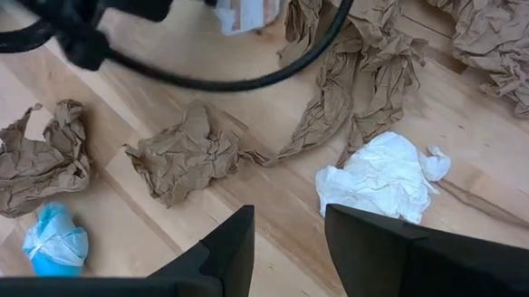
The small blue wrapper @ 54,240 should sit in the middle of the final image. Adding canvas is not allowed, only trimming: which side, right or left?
Right
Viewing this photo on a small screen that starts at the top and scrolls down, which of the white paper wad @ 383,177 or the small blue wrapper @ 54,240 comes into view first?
The white paper wad
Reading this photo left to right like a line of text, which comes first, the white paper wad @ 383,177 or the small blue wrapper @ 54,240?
The small blue wrapper
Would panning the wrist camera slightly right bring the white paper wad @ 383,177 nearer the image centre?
Yes
